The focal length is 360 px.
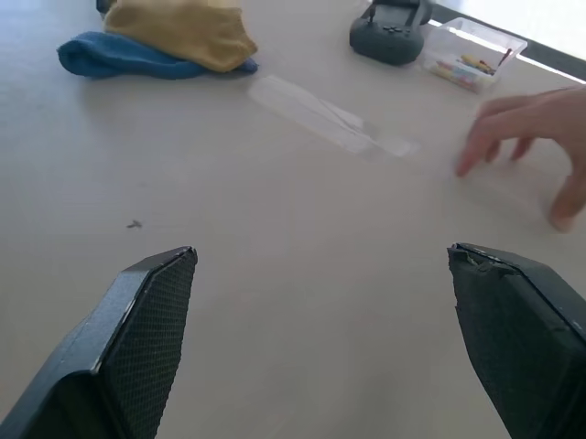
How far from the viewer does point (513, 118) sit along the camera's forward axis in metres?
0.280

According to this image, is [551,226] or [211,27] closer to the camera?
[551,226]

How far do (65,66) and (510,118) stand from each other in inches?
15.06

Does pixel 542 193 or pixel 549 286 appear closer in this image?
pixel 549 286

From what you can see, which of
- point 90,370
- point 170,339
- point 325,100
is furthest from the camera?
point 325,100

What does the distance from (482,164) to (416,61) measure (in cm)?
20.5

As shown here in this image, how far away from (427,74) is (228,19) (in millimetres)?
247

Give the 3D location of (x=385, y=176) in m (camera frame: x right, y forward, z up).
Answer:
(0.080, 0.297, 0.035)

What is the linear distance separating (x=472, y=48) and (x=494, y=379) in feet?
1.682

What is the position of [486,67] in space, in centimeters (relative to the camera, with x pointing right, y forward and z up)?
(25.2, 45.3, 19.3)

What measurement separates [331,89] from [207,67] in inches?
5.16

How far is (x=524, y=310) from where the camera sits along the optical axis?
0.218ft

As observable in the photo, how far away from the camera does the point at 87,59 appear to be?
332 mm

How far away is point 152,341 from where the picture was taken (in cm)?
7.1

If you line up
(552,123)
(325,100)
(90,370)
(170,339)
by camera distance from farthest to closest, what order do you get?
(325,100) > (552,123) > (170,339) > (90,370)

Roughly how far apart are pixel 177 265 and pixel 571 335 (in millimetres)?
80

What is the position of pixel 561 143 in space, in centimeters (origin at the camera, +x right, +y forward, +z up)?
(20.5, 26.7, 5.7)

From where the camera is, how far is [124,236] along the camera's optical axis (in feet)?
0.710

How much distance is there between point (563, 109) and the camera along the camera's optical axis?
0.261m

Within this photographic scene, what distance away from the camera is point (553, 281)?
6.9 centimetres

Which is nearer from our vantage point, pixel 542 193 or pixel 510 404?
pixel 510 404

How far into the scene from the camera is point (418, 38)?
428mm

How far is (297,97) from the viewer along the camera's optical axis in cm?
36.4
